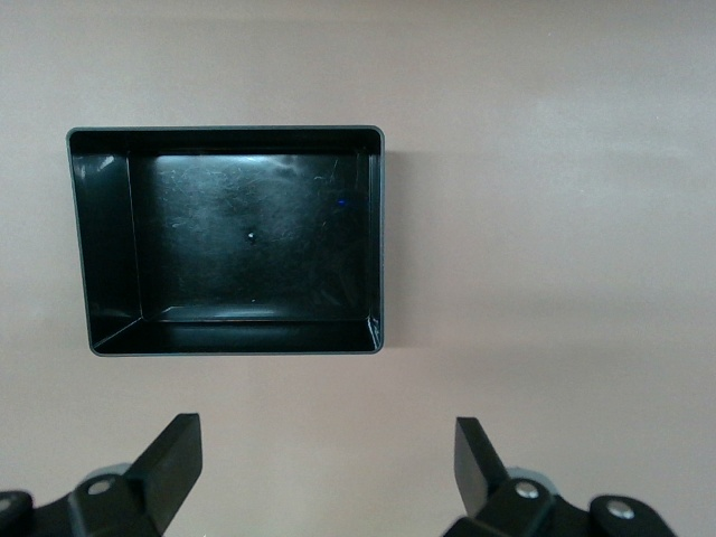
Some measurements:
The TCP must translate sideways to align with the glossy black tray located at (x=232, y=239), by 14.8 cm to the left.
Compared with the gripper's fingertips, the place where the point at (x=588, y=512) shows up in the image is lower.
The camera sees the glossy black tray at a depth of 54.7 cm.
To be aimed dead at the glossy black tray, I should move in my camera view up.
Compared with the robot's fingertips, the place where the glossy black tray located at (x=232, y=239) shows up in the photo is higher.
